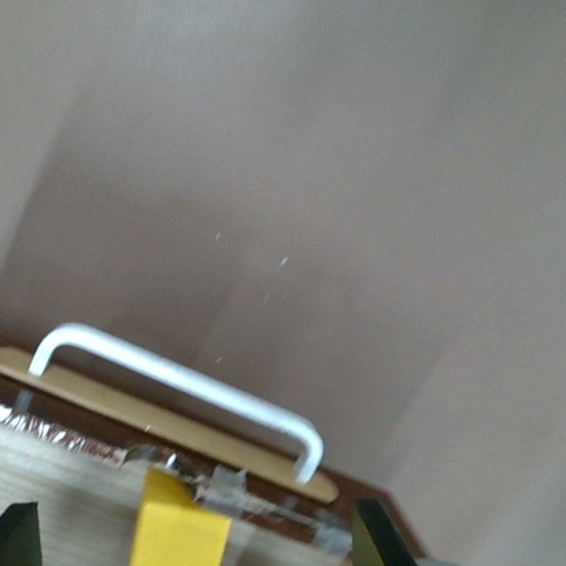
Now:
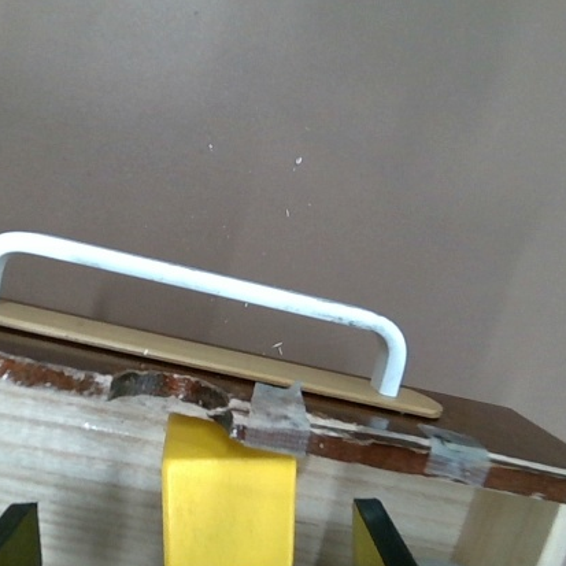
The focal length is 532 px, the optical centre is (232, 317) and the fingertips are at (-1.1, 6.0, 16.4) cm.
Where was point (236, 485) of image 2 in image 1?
[189, 525]
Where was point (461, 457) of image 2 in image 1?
[335, 539]
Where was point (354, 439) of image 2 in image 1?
[270, 517]
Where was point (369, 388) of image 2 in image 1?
[291, 472]
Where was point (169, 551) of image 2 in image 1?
[134, 558]
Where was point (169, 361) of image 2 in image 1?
[163, 437]
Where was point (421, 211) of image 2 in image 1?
[368, 317]
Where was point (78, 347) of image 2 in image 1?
[104, 419]
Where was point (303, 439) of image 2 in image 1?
[239, 511]
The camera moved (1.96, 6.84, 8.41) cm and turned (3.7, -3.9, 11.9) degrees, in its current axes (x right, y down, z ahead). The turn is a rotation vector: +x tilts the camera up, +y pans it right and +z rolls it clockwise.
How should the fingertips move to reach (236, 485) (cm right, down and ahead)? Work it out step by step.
Same point in image 1: (189, 525)
Lens distortion: small
Corrected for the turn = (189, 525) rotated by (-3.7, 3.9, -11.9) degrees = (273, 566)
Shift in y = 566 - 485 = 81 px
Pixels from centre = 566 - 317 = 249 px
Depth = (focal length * move down - pixels from centre * move ahead) / shift = (532 * 6.84 - 249 * 8.41) / 81 = (3638.88 - 2094.09) / 81 = 1544.79 / 81 = 19.1 cm
Right of the camera = (x - centre x) * depth / focal length = (236 - 232) * 19.1 / 532 = 0.1 cm
Down from the camera = (y - centre y) * depth / focal length = (485 - 317) * 19.1 / 532 = 6.0 cm
Offset = (right, down, depth) - fingertips = (0.1, 6.0, 19.1) - (-1.1, 6.0, 16.4) = (1.2, 0.0, 2.7) cm
Would closing now pinch that exact spot? no
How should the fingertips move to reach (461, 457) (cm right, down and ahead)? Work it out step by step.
Same point in image 1: (335, 539)
Lens distortion: small
Corrected for the turn = (335, 539) rotated by (-3.7, 3.9, -11.9) degrees = (426, 553)
Shift in y = 553 - 457 = 96 px
Pixels from centre = 553 - 317 = 236 px
Depth = (focal length * move down - pixels from centre * move ahead) / shift = (532 * 6.84 - 236 * 8.41) / 96 = (3638.88 - 1984.76) / 96 = 1654.12 / 96 = 17.2 cm
Right of the camera = (x - centre x) * depth / focal length = (461 - 232) * 17.2 / 532 = 7.4 cm
Down from the camera = (y - centre y) * depth / focal length = (457 - 317) * 17.2 / 532 = 4.5 cm
Offset = (right, down, depth) - fingertips = (7.4, 4.5, 17.2) - (-1.1, 6.0, 16.4) = (8.5, -1.5, 0.8) cm
Would closing now pinch that exact spot? no
